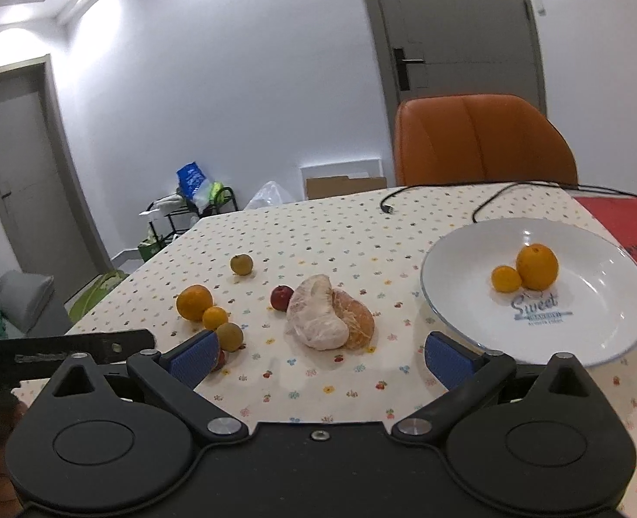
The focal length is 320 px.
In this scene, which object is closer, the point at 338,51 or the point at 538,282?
the point at 538,282

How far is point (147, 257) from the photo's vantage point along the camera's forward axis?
214.2cm

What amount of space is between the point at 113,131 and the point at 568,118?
114.98 inches

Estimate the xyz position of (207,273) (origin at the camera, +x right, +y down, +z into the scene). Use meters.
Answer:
(-0.150, 0.020, 0.421)

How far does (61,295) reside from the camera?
206.1 centimetres

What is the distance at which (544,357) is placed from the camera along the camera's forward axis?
183mm

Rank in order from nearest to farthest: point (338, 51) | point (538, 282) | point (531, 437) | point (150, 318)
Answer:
point (531, 437)
point (538, 282)
point (150, 318)
point (338, 51)

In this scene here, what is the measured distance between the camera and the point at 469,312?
24.4 centimetres

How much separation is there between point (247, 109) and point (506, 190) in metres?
1.638

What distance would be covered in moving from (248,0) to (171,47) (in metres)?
0.601

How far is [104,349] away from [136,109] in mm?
2366

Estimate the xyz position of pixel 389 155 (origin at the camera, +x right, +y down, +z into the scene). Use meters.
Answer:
(0.387, -0.557, 1.669)

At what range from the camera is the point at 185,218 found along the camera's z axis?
7.004 feet

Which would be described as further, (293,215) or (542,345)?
(293,215)

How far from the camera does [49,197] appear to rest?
195.9 centimetres

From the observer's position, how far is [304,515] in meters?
0.036

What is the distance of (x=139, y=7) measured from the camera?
4.839ft
